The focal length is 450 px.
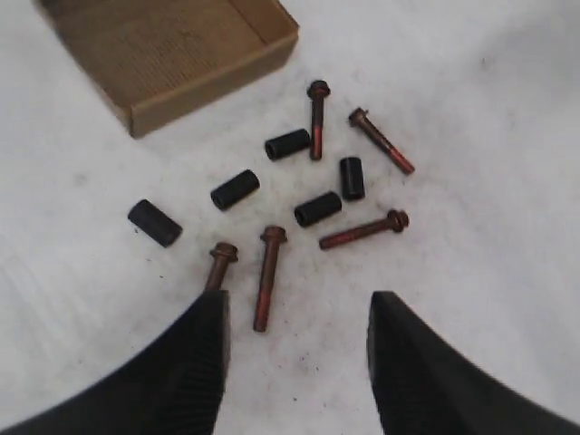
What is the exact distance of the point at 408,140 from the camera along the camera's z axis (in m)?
0.398

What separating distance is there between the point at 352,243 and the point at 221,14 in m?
0.233

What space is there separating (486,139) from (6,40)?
40.9 centimetres

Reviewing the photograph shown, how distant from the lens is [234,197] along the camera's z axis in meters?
0.322

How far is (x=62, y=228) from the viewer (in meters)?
0.292

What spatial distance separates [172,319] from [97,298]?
48 millimetres

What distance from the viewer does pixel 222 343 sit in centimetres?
10.9

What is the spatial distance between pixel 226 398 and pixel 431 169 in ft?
0.813

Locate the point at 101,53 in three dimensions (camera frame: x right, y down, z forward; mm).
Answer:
(-148, -112, 351)

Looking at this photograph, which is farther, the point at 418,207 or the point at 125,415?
the point at 418,207

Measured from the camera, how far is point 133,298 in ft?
0.940

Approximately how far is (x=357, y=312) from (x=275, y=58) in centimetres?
21.5

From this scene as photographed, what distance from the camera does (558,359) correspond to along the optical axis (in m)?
0.348

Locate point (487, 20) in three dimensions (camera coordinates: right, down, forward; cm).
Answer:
(21.6, -19.6, 49.8)

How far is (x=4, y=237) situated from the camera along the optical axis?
281 millimetres

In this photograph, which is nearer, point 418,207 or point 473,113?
point 418,207

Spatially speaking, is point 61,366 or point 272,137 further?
point 272,137

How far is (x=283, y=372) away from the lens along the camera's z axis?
292 mm

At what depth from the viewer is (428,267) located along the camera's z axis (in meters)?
0.351

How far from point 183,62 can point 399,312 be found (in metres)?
0.319

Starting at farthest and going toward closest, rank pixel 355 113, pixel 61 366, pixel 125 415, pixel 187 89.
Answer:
pixel 355 113 → pixel 187 89 → pixel 61 366 → pixel 125 415

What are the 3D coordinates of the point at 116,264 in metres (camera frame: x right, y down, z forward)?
(-0.113, 0.043, 0.292)

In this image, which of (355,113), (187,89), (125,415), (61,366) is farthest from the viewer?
(355,113)
